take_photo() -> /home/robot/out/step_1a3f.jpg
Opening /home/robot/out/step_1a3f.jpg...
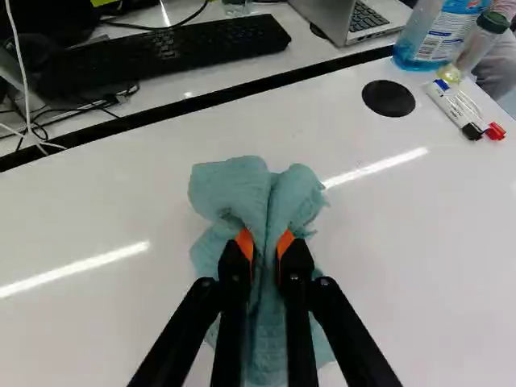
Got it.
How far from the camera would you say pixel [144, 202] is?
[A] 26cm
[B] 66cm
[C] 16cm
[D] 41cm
A
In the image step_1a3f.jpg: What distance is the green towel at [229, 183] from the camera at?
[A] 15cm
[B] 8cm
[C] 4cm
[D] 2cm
A
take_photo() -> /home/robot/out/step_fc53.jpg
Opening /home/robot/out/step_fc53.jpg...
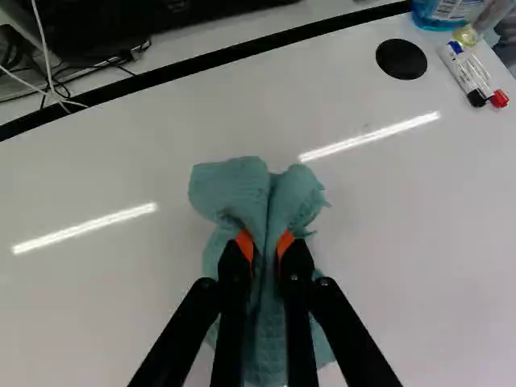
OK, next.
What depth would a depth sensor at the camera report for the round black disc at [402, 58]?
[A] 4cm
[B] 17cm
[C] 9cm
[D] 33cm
D
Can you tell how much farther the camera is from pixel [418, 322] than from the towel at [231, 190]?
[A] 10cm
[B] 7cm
A
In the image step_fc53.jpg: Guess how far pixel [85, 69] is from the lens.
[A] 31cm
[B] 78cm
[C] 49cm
A
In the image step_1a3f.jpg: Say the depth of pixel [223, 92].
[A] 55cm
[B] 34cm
B
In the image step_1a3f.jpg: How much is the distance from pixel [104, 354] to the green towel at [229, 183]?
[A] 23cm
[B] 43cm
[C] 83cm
A
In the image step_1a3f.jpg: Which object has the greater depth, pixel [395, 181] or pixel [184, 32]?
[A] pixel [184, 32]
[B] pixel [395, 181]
A
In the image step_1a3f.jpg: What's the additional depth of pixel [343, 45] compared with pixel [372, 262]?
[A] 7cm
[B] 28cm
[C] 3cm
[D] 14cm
D
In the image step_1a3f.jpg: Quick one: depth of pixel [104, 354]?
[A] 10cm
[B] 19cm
B
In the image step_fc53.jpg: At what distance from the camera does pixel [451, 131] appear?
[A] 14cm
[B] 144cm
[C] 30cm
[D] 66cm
C
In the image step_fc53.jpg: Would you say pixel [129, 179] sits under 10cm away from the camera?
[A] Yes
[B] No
B
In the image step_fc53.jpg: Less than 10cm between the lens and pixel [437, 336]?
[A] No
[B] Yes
A
